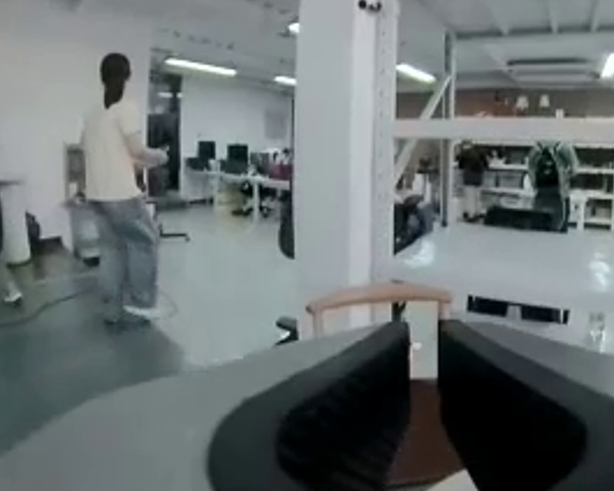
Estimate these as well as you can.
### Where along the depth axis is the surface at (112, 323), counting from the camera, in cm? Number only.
240.6

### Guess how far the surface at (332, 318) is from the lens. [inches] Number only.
41.9

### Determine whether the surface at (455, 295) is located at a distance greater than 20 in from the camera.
yes

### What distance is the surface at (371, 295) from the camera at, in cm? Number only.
97.4

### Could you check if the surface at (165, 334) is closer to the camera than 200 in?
yes

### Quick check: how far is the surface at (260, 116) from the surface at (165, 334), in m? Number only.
3.916

